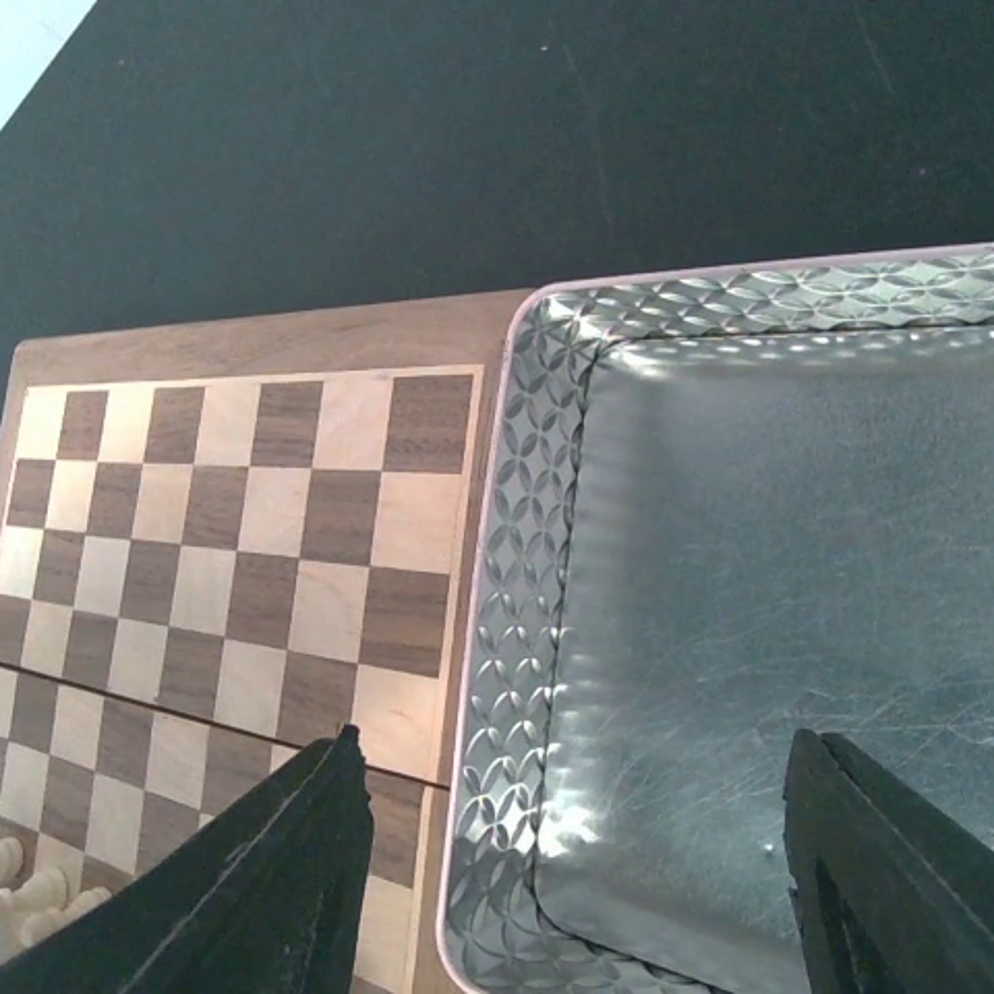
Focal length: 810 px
How far must I push the gripper forward so the fingertips line up with the tray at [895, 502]?
[1] 4.2 in
[2] 2.3 in
[3] 1.2 in
=> 1
Would the tool's pointing direction hit within 2 in of the tray?
[1] No
[2] Yes
=> 1
